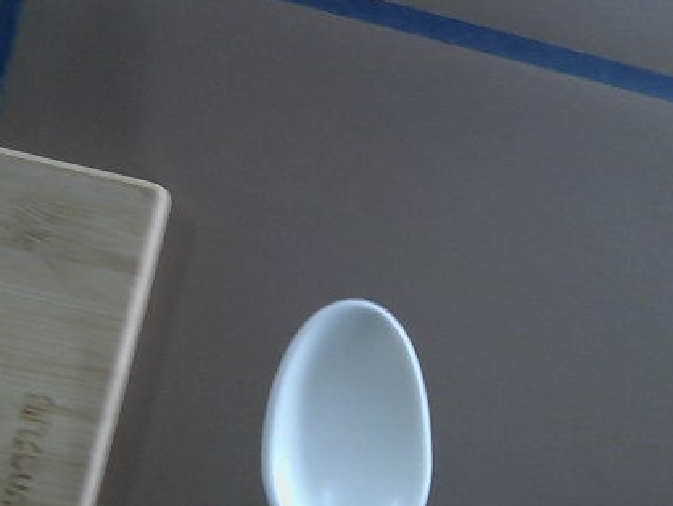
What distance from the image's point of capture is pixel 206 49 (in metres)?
0.29

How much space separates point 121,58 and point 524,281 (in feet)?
0.60

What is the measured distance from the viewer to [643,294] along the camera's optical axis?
32.0 cm

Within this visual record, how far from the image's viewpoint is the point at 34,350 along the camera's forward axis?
0.881ft

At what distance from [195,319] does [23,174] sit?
0.272 feet

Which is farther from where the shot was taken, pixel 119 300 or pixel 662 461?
pixel 662 461

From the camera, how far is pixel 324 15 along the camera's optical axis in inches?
11.81

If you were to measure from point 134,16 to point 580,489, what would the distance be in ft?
0.86

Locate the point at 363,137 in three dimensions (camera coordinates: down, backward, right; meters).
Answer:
(-0.046, -0.302, 0.010)

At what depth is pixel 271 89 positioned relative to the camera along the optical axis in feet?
0.97

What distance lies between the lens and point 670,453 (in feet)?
1.06

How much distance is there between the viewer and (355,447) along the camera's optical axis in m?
0.17

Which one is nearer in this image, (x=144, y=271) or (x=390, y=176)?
(x=144, y=271)

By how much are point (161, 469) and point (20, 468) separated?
53mm

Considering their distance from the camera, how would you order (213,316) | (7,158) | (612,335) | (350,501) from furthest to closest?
(612,335) → (213,316) → (7,158) → (350,501)

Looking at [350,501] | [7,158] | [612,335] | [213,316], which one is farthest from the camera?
[612,335]

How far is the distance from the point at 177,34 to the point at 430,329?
0.501 feet

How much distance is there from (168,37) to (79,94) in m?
0.04

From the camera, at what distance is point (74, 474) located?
272mm

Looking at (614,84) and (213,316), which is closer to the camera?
(213,316)

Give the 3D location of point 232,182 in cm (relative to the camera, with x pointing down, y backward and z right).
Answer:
(-2.7, -29.4, -4.1)

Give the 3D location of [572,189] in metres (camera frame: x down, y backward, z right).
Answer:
(-0.026, -0.315, 0.097)

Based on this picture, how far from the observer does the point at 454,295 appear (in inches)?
12.11
